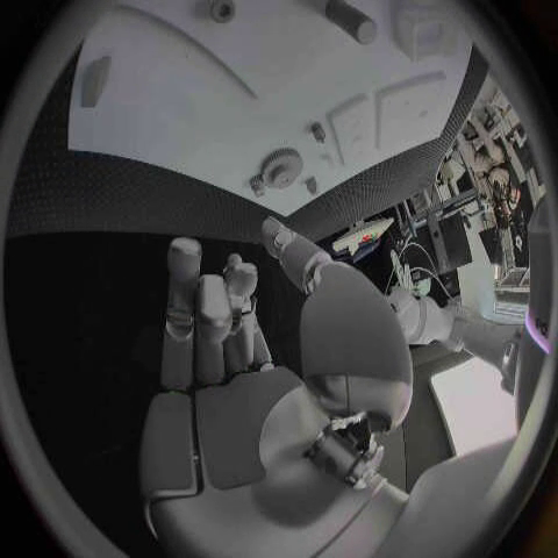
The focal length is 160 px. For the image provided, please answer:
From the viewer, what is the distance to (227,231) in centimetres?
35.6

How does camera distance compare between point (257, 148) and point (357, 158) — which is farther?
point (357, 158)

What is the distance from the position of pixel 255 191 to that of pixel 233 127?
0.090 meters

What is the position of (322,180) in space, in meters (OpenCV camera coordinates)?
(0.091, -0.149, 0.268)

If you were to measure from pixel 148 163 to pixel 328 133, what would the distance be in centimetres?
21.6

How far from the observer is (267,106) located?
115 mm

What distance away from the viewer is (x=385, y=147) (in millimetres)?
193

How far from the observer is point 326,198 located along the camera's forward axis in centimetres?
34.5

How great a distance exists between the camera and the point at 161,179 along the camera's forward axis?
147mm

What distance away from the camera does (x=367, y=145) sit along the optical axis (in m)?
0.188

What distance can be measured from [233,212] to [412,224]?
1215 mm

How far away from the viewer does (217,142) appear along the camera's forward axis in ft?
0.446

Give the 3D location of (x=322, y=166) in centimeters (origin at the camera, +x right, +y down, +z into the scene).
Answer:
(7.9, -14.8, 22.7)

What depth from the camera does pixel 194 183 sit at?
18.0 centimetres

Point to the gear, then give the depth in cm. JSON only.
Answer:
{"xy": [279, 169], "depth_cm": 18.7}

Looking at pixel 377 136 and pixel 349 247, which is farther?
pixel 349 247

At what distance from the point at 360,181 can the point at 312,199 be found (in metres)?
0.124

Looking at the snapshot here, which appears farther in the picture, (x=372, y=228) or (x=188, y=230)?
(x=372, y=228)
